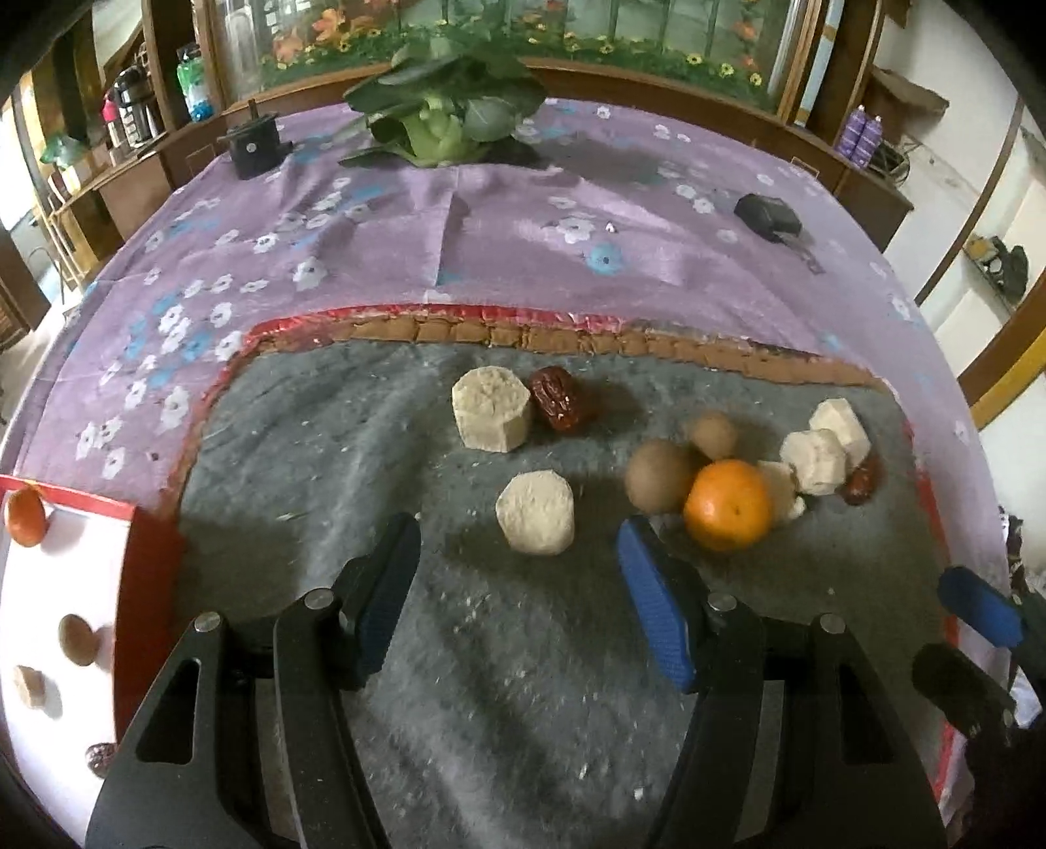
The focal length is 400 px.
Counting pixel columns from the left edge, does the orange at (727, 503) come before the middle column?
No.

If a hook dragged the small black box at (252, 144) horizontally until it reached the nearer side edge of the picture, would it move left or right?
Left.

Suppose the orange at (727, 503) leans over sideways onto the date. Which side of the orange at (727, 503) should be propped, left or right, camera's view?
Left.

